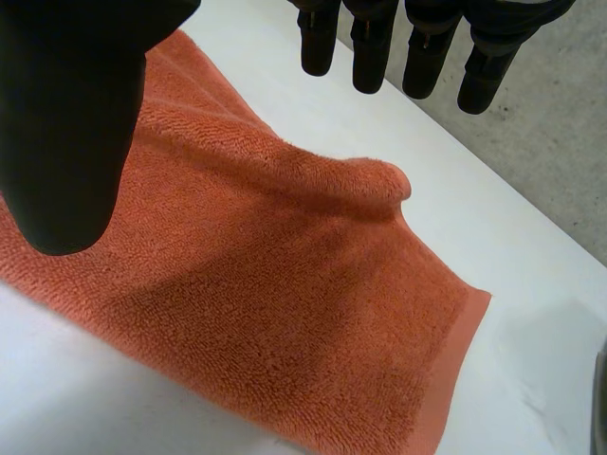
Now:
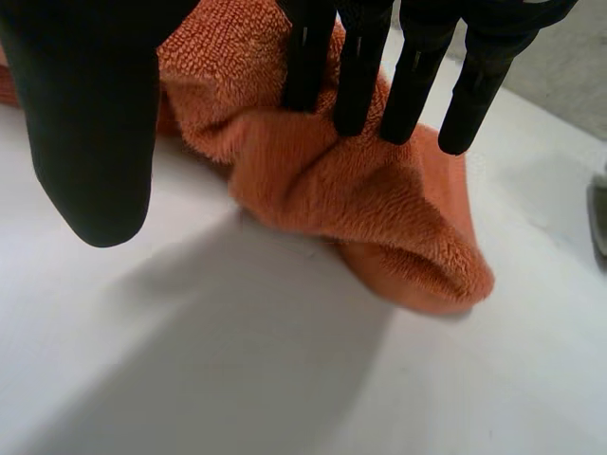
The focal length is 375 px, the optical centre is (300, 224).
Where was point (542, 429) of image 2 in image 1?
out of view
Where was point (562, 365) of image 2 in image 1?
out of view
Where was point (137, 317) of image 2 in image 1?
out of view
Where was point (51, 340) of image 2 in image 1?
out of view
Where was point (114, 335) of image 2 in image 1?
out of view
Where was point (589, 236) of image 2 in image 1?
[590, 429]
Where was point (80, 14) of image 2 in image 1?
on the gripper
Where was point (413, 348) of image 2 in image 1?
out of view
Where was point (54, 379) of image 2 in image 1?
out of view
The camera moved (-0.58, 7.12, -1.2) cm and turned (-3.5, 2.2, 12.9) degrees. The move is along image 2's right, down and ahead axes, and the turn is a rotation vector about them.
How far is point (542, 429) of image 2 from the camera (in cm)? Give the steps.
In image 1: out of view, so can't triangulate
Depth ≈ 17.4 cm
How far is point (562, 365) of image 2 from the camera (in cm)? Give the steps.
In image 1: out of view, so can't triangulate
Depth ≈ 19.7 cm
